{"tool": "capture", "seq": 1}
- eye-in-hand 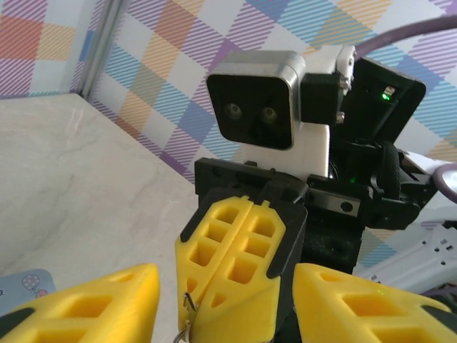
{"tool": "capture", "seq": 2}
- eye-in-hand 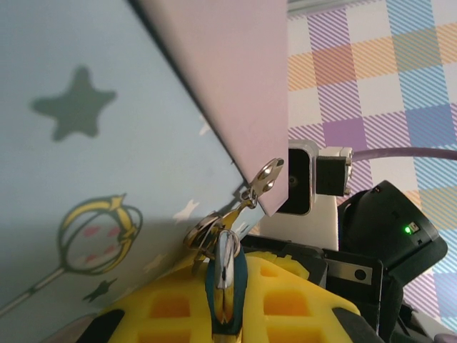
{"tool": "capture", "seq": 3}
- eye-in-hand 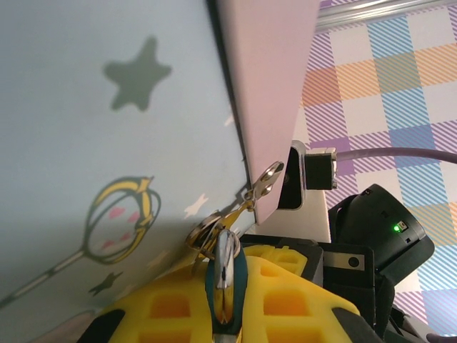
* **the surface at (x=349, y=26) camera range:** 674 millimeters.
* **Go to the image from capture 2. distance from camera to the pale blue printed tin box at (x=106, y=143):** 45 millimeters.
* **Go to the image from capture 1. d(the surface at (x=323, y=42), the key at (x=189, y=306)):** 644 millimeters.
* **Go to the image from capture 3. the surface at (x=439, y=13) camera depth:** 642 millimeters.
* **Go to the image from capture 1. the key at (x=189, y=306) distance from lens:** 104 millimeters.
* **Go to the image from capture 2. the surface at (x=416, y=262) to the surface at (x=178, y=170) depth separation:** 154 millimeters.
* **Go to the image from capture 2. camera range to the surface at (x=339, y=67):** 650 millimeters.
